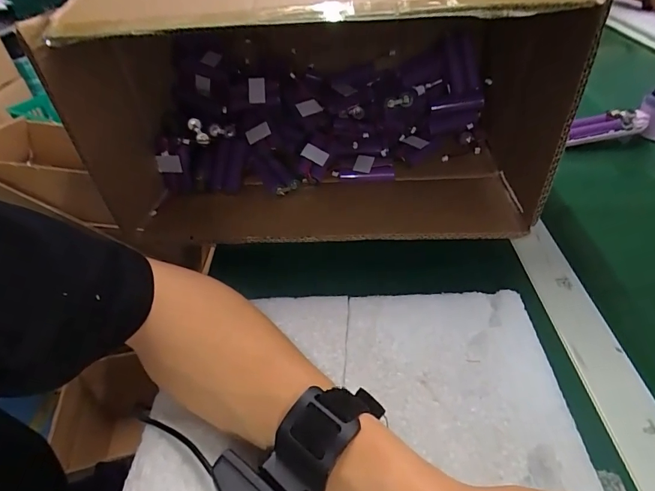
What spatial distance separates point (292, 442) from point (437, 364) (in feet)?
0.42

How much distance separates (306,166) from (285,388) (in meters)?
0.29

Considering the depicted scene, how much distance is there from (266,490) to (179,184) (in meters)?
0.35

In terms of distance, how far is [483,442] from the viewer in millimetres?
256

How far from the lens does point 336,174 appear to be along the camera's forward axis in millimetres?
478

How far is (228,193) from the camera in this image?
0.48m

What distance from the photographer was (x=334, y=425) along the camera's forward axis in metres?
0.21

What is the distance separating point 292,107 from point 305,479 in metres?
0.41

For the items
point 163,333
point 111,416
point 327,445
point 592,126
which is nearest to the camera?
point 327,445

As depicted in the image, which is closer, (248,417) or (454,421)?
(248,417)

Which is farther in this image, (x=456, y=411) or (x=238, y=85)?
(x=238, y=85)

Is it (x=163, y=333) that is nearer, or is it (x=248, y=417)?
(x=248, y=417)

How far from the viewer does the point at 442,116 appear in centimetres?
50.5

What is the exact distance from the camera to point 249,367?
0.24 meters

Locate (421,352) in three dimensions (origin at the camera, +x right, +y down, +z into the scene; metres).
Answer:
(0.070, 0.080, 0.304)

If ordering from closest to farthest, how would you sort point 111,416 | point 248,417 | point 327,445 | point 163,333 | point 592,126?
point 327,445
point 248,417
point 163,333
point 592,126
point 111,416

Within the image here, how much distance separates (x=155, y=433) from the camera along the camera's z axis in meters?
0.27

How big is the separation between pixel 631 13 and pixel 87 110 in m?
1.26

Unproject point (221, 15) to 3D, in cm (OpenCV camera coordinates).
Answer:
(-7.7, -16.7, 28.0)

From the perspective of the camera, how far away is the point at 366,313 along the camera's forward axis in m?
0.33

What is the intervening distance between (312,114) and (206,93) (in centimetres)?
14.2

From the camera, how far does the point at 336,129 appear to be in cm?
48.9

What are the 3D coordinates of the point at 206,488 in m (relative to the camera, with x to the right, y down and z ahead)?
(-0.073, 0.145, 0.246)
